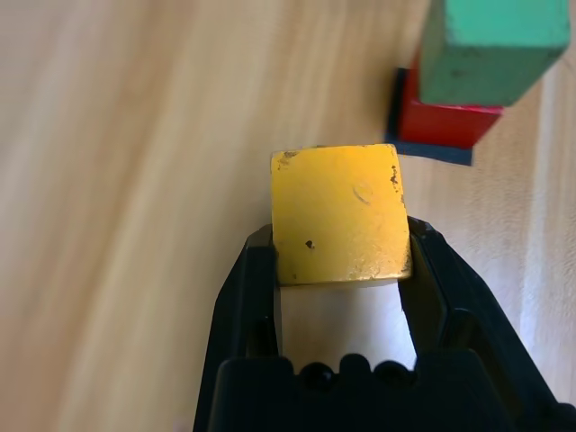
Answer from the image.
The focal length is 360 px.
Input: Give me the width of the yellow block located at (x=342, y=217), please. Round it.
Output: 4 centimetres.
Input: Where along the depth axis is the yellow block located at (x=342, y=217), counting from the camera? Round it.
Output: 11 centimetres.
